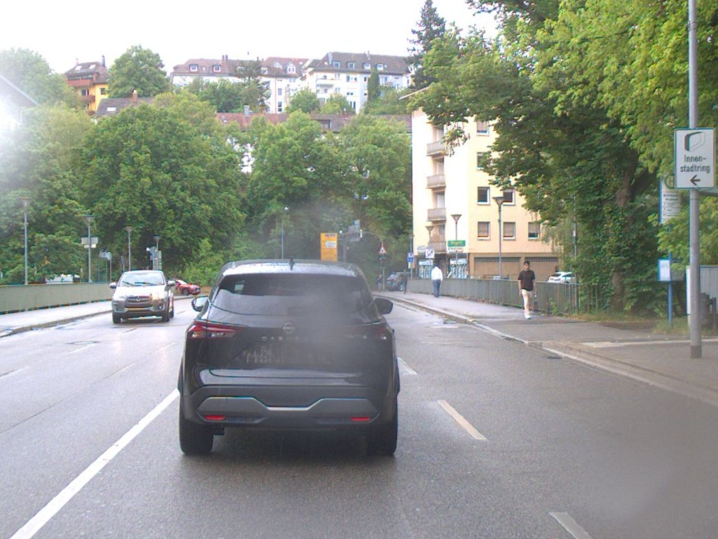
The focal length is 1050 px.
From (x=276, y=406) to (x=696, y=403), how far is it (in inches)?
267

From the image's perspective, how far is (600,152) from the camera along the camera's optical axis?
31.0 m

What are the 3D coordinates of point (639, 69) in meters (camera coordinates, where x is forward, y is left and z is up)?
(21.99, -5.82, 3.95)

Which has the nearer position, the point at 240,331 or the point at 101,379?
the point at 240,331

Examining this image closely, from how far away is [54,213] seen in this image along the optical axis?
75011 mm

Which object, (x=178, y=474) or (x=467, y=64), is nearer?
(x=178, y=474)

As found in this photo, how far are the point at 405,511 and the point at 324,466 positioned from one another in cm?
107

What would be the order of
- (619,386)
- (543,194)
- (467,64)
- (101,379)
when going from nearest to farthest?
(619,386), (101,379), (467,64), (543,194)

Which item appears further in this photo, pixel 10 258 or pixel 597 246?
pixel 10 258

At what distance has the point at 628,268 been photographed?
101 feet

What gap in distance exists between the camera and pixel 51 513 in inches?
265

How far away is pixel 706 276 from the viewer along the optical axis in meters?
22.0

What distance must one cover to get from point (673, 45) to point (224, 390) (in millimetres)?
15267

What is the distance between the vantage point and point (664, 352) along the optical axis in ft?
55.6

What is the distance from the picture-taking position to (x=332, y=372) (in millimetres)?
7958

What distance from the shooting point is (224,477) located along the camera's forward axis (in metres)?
7.87

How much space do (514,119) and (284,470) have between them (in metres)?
25.5

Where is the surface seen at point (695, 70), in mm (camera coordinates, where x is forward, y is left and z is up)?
(24166, -7653, 4328)

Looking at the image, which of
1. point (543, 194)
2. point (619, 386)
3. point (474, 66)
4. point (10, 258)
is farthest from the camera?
point (10, 258)

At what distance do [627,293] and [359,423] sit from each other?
2440 centimetres

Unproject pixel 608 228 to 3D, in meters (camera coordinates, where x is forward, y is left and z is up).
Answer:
(31.38, -7.37, 1.16)

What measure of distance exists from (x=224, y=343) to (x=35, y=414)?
183 inches

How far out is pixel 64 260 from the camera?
74.2 meters
